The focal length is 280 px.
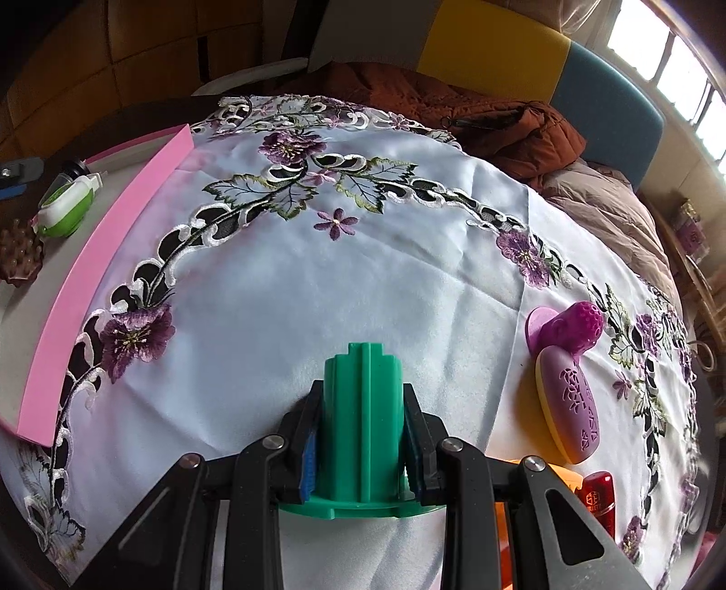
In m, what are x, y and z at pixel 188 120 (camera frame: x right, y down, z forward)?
(-0.247, -0.282, 0.266)

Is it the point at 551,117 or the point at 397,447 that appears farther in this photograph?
the point at 551,117

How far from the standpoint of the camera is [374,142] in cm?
24.4

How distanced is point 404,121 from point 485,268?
0.240m

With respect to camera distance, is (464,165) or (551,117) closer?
(464,165)

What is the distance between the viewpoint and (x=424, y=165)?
23.5 cm

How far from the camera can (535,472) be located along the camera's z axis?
0.202ft

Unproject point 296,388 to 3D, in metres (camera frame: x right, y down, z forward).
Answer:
(-0.030, 0.032, 0.122)

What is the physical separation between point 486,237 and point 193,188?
238mm

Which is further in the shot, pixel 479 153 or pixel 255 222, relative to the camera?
pixel 479 153

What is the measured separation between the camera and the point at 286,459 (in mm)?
74

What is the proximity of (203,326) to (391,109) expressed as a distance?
1.600 feet

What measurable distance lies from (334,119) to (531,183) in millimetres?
362

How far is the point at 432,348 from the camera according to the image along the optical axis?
0.472ft

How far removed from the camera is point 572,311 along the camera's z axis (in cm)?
13.8

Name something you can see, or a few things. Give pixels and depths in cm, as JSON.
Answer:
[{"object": "embroidered cloth", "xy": [363, 272], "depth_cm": 15.9}]

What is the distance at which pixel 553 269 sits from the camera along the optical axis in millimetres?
197

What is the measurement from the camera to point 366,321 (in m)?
0.145
